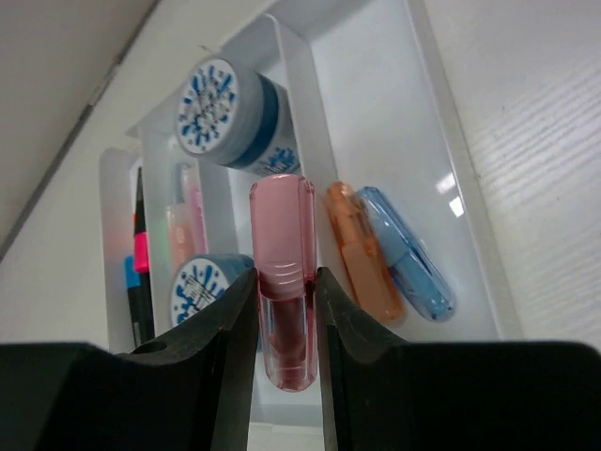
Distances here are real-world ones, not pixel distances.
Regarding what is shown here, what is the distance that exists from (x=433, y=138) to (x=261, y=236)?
0.398ft

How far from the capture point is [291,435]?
0.704 feet

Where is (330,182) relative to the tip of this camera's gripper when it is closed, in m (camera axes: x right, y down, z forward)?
(0.023, -0.048, 0.086)

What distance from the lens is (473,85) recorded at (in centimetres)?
19.9

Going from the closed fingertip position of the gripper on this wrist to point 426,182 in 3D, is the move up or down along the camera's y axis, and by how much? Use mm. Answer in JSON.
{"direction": "up", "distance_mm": 45}

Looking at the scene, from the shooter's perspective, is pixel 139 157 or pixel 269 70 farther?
pixel 139 157

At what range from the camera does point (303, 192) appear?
152 millimetres

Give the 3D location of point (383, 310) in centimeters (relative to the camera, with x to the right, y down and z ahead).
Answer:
(4.5, 4.5, 20.5)

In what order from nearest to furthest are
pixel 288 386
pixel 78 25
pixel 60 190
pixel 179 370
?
pixel 179 370 < pixel 288 386 < pixel 78 25 < pixel 60 190

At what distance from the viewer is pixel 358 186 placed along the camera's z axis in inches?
9.26

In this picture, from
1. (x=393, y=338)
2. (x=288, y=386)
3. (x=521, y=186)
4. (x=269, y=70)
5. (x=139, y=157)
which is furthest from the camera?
(x=139, y=157)

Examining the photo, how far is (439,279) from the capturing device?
19.8 centimetres

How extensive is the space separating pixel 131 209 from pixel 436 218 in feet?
1.079

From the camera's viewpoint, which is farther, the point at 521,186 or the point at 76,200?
the point at 76,200

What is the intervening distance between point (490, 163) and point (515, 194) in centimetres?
2.0

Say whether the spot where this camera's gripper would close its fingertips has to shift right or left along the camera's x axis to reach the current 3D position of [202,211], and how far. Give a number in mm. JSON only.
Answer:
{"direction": "left", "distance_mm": 71}

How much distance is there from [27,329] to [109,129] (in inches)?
14.34

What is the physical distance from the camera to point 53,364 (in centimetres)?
3.3

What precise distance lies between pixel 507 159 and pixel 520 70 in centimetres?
4.5

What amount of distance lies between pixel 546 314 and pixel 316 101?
0.181m

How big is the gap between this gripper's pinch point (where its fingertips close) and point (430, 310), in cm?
9.2

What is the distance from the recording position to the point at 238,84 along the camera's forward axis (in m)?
0.208

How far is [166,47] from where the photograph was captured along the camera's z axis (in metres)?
0.397

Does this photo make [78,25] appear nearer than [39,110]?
Yes

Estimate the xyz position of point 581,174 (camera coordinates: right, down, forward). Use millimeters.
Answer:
(127, -25, 167)

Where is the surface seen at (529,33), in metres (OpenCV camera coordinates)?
(0.114, -0.098, 0.185)

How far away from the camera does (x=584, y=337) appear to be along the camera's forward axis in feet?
0.532
